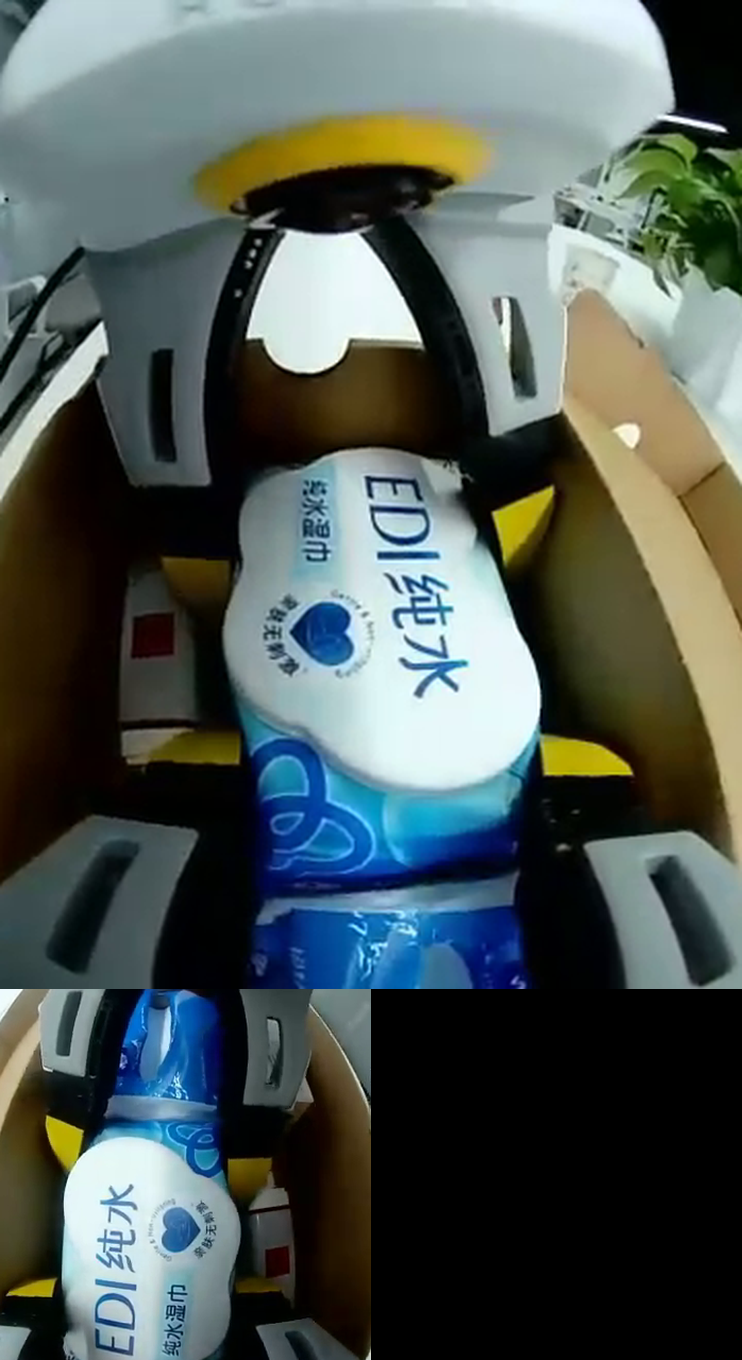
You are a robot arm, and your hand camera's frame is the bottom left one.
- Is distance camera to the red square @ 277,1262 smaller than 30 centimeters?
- yes
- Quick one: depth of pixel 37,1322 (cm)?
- approximately 5.2 centimeters
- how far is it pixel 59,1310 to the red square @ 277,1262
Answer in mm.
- approximately 111 millimeters
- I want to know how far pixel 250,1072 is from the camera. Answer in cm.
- approximately 7.1 centimeters
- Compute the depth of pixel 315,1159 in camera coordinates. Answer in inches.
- approximately 4.6 inches
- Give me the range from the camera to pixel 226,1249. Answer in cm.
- approximately 8.6 centimeters
